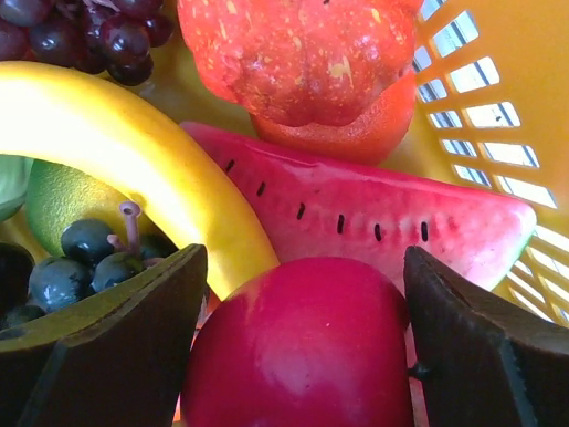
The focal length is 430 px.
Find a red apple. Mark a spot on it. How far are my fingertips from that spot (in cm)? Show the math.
Where the fingertips would meet: at (304, 257), depth ≈ 14.9 cm
Red apple: at (297, 385), depth ≈ 9.1 cm
Ahead = object depth - fingertip depth = 9.1 - 14.9 = -5.8 cm
Right of the fingertips ≈ 0.1 cm
Down from the fingertips ≈ 2.0 cm
Distance = √(ahead² + right² + down²) = √((-5.8)² + 0.1² + 2.0²) = 6.1 cm
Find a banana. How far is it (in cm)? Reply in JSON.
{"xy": [69, 117], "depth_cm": 13.9}
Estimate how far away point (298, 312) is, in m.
0.10
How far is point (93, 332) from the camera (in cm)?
7.6
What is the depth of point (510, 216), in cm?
14.4
